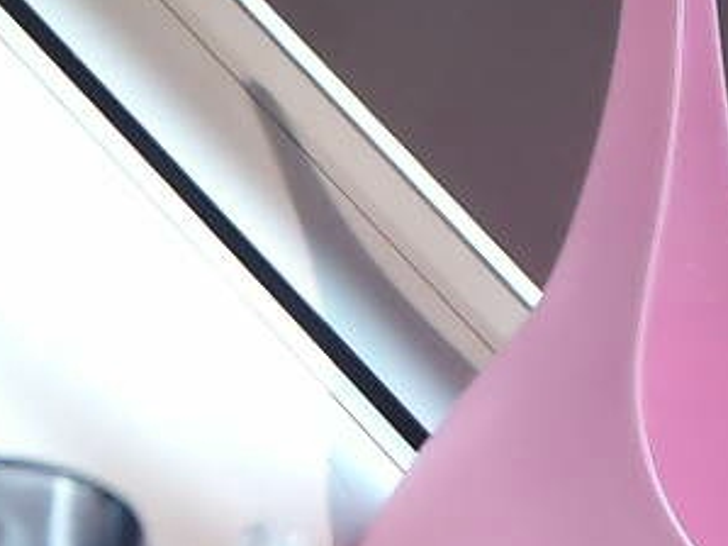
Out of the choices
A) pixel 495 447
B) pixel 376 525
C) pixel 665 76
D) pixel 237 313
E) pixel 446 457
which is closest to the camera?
pixel 665 76

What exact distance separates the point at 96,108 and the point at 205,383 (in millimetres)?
147

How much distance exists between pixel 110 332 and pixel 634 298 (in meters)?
0.232

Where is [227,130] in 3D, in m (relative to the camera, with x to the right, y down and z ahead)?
(-0.071, -0.074, 0.570)

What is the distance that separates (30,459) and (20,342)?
2.05 inches

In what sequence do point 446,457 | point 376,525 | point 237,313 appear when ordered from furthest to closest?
point 237,313, point 376,525, point 446,457

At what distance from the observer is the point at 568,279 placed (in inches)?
14.48

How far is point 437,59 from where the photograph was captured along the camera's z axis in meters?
0.576

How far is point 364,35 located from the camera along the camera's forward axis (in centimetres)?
59.1

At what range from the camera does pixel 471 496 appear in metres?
0.395

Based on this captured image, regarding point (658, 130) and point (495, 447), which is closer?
point (658, 130)

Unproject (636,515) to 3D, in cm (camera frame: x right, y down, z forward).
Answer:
(7.8, 7.0, 33.3)

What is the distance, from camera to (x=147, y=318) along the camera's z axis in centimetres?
48.3

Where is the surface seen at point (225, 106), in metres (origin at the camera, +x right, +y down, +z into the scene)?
(-0.073, -0.088, 0.578)

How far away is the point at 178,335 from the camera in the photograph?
1.603 feet

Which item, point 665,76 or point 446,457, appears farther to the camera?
point 446,457

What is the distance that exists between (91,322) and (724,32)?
0.995 ft

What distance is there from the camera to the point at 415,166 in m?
0.623

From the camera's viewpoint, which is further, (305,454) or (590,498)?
(305,454)

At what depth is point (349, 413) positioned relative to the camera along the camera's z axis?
20.58 inches

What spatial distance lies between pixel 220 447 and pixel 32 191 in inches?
5.48

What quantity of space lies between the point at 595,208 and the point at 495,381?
78mm

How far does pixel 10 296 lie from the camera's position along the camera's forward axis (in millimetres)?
449
